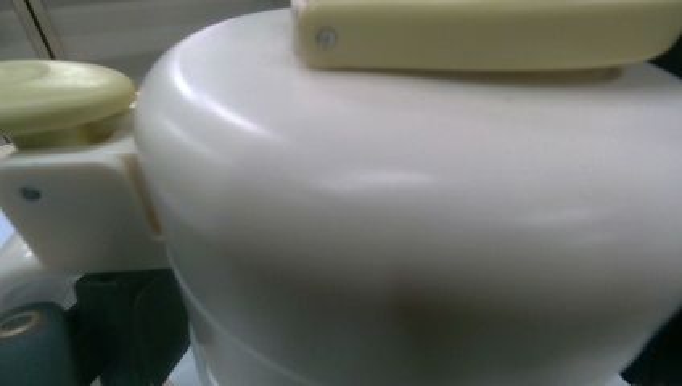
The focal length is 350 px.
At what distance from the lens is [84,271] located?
6.5cm

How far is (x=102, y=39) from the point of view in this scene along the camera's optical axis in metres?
1.108

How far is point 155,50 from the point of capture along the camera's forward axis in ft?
3.991

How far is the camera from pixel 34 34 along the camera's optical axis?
3.288 ft

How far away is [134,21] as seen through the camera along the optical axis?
1139 mm

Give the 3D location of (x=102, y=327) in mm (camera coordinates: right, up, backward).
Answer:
(-43, -25, -63)

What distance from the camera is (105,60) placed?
1138 millimetres

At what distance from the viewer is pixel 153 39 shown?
1.199m

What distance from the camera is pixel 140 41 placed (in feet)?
3.854

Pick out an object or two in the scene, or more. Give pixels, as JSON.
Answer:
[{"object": "small yellow knob", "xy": [57, 90]}]
